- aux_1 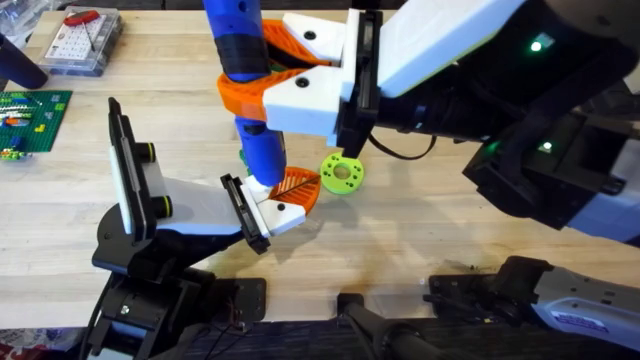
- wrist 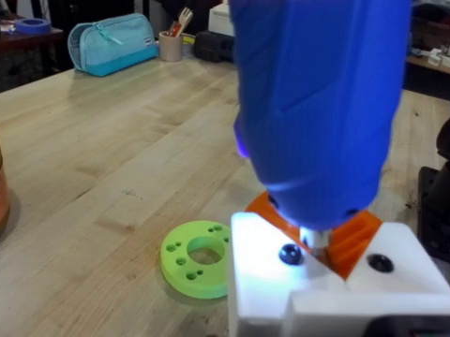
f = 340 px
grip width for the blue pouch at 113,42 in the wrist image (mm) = 112
